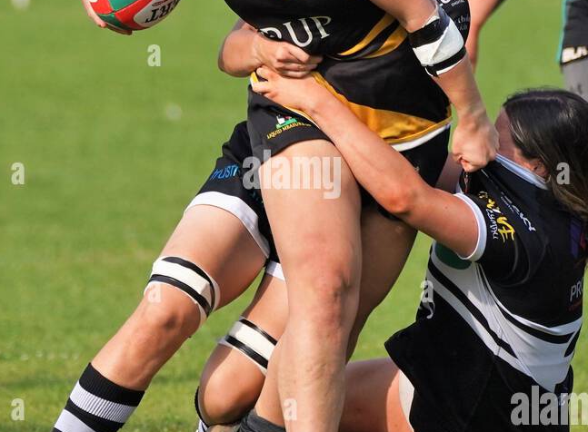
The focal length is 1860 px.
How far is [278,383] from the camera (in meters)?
5.19

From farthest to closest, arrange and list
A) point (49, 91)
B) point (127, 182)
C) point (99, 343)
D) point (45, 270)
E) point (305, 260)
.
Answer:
point (49, 91) → point (127, 182) → point (45, 270) → point (99, 343) → point (305, 260)

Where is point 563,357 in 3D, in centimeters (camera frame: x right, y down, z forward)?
(77, 40, 532)

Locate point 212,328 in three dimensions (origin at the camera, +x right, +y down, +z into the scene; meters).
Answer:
(-0.38, 0.52, 8.62)

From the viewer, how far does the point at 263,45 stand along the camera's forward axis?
5.28m

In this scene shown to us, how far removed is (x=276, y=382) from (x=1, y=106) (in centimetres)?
923

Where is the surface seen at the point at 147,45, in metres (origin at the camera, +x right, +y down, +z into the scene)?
(-1.28, -1.49, 16.23)

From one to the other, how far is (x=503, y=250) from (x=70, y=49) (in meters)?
11.3

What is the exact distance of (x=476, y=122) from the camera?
202 inches

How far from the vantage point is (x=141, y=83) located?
48.8 ft

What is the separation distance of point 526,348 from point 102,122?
8805mm

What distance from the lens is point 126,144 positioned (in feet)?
42.7

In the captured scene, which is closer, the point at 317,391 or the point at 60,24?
the point at 317,391

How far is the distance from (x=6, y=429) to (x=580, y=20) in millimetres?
2646

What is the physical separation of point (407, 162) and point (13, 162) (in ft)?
25.2

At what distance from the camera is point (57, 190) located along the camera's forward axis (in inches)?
464

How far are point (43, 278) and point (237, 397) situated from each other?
13.6 ft

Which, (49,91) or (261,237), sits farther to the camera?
(49,91)

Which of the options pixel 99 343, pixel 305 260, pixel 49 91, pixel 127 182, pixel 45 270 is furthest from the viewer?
pixel 49 91

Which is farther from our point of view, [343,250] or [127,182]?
[127,182]

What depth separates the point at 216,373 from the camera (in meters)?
5.58

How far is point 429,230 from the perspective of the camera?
5.05m

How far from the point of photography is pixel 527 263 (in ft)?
16.8
